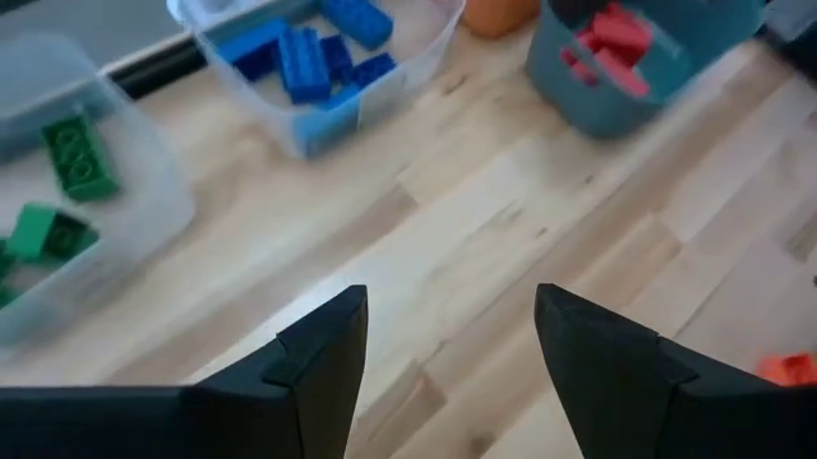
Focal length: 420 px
**Question:** Would the green brick at (x=78, y=154) mostly fit inside a crop of the image's right half?
**Answer:** no

**Question:** If the gripper pushed the green brick at (x=78, y=154) sideways away from itself, which way would the green brick at (x=78, y=154) slide, left or right, from the camera's view?
**Answer:** left

